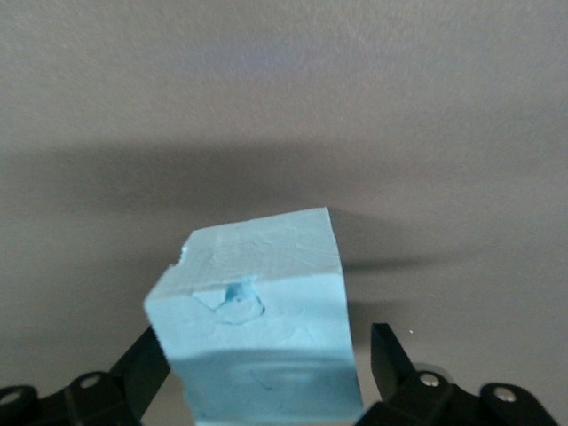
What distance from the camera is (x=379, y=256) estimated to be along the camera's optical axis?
15.6cm

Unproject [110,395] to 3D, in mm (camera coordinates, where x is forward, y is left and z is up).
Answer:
(100, 52, -53)

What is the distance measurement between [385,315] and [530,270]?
0.070 m

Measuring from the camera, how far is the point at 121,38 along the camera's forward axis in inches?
4.96

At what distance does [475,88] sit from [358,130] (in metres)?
0.047

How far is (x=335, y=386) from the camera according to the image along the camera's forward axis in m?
0.109

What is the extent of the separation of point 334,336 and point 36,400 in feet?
0.298

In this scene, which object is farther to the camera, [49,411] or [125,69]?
[125,69]

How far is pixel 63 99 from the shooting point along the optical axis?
13.3 centimetres

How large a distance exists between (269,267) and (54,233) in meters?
0.111

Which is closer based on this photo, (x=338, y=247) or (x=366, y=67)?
(x=366, y=67)

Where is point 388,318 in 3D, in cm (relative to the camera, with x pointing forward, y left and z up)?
(16.8, -5.0, -5.1)

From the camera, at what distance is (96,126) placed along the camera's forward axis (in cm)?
13.7

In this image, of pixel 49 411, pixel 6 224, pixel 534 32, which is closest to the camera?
pixel 49 411

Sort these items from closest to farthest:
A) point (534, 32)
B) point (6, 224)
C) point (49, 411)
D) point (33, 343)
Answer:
1. point (49, 411)
2. point (534, 32)
3. point (6, 224)
4. point (33, 343)

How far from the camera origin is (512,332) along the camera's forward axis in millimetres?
171

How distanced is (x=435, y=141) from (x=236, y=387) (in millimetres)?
118

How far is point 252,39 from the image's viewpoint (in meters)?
0.126

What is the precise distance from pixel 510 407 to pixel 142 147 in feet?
0.493

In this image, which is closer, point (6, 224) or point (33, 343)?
point (6, 224)

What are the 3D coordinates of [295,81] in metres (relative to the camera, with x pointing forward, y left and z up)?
(0.131, -0.004, 0.051)

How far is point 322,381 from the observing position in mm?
108

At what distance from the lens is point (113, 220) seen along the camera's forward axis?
0.495 feet
